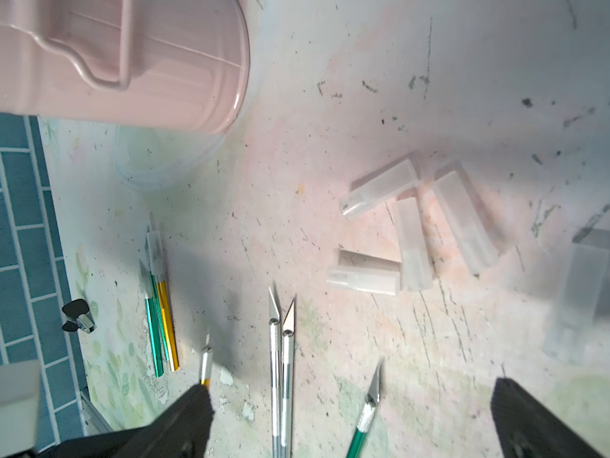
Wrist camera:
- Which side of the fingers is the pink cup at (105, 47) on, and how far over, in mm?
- 106 mm to the left, approximately.
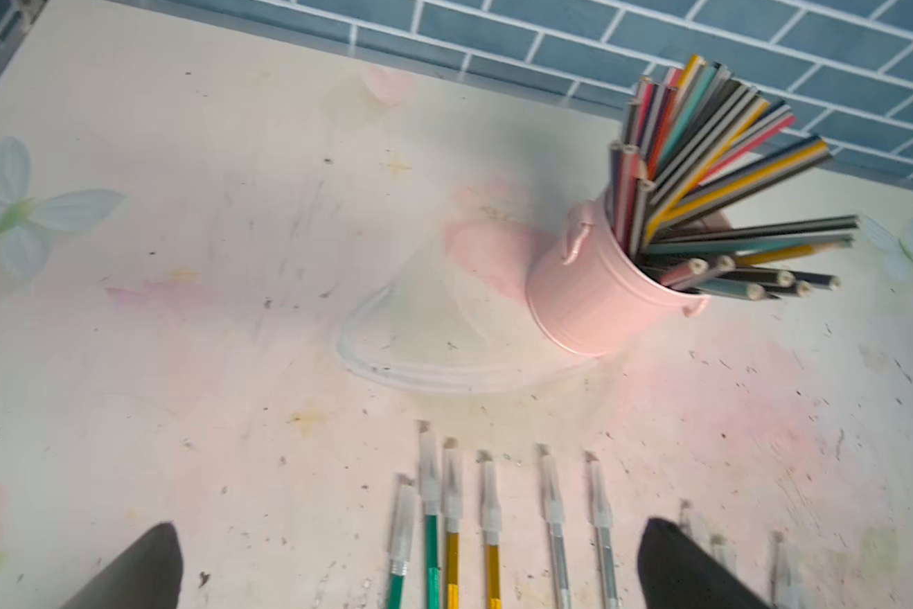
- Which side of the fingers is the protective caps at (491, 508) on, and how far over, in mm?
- 54 mm to the right, approximately.
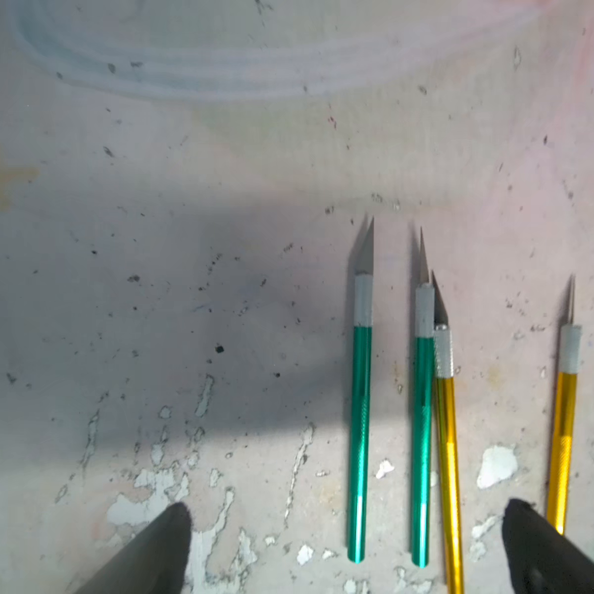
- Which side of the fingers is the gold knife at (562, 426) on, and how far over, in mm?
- 99 mm to the right, approximately.
